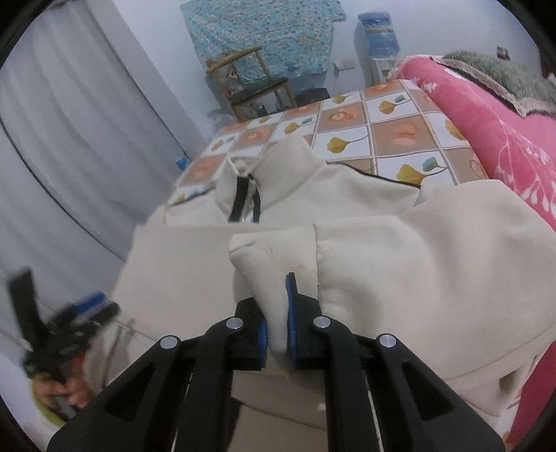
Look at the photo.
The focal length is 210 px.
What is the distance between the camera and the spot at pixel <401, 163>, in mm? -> 225 mm
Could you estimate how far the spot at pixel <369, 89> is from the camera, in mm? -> 361 mm
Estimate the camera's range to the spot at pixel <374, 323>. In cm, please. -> 9.8 cm
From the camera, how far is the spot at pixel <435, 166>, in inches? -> 7.6 in
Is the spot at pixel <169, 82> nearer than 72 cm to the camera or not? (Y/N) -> N
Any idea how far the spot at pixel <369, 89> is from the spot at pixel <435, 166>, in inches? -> 11.2 in
